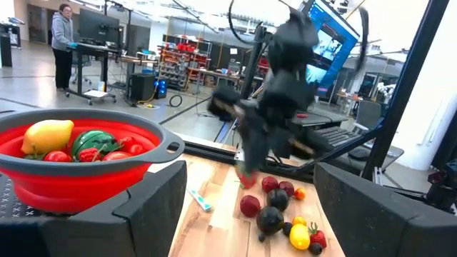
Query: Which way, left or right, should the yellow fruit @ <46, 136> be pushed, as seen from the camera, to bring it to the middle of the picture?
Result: Right.
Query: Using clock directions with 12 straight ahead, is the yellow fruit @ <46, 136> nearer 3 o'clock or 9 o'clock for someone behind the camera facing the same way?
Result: 9 o'clock.
